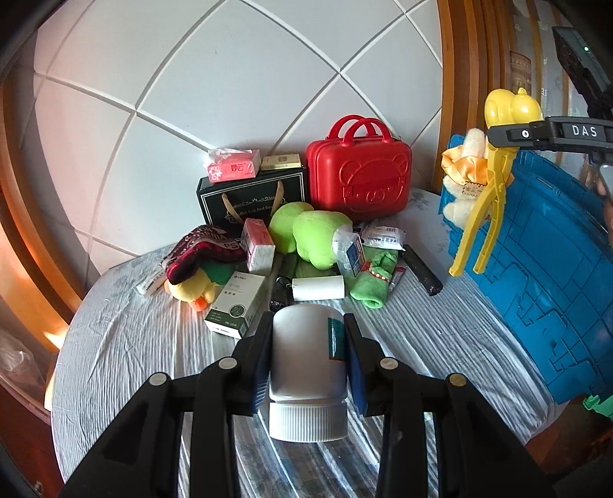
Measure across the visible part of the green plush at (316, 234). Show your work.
True size ≈ 12.0 cm
Opposite edges: (306, 260), (327, 211)
Size in pixels = √((327 − 306)² + (260 − 211)²) = 53 px
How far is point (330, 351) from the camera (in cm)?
9.0
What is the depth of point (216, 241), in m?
0.484
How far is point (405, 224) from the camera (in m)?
0.663
